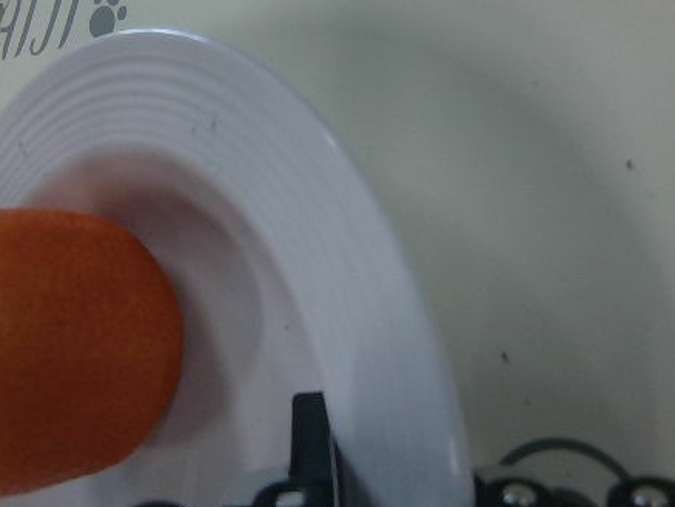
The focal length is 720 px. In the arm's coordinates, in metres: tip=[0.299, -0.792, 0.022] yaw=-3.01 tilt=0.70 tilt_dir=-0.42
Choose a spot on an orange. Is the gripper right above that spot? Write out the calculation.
Orange: pixel (28, 333)
Going straight down, the gripper lands at: (356, 438)
Gap right in the picture ≈ -0.056 m
Gap up in the picture ≈ 0.024 m
Picture right, in the arm's axes = (cos(yaw), sin(yaw)) = (cos(-3.01), sin(-3.01)) = (-0.991, -0.131)
Picture up, in the arm's axes = (-sin(yaw), cos(yaw)) = (0.131, -0.991)
Move = gap right · picture right + gap up · picture up = -0.056 · (-0.991, -0.131) + 0.024 · (0.131, -0.991) = (0.059, -0.016) m
New position = tip + move = (0.299, -0.792) + (0.059, -0.016) = (0.358, -0.808) m
Distance to move = √(0.059² + (-0.016)²) = 0.061 m
Lined up (within 0.02 m)? 0.061 ≥ 0.02, so no
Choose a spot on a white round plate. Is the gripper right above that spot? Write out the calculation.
White round plate: pixel (162, 133)
Going straight down, the gripper lands at: (356, 438)
Gap right in the picture ≈ -0.029 m
Gap up in the picture ≈ 0.068 m
Picture right, in the arm's axes = (cos(yaw), sin(yaw)) = (cos(-3.01), sin(-3.01)) = (-0.991, -0.131)
Picture up, in the arm's axes = (-sin(yaw), cos(yaw)) = (0.131, -0.991)
Move = gap right · picture right + gap up · picture up = -0.029 · (-0.991, -0.131) + 0.068 · (0.131, -0.991) = (0.038, -0.064) m
New position = tip + move = (0.299, -0.792) + (0.038, -0.064) = (0.337, -0.856) m
Distance to move = √(0.038² + (-0.064)²) = 0.074 m
Lined up (within 0.02 m)? 0.074 ≥ 0.02, so no
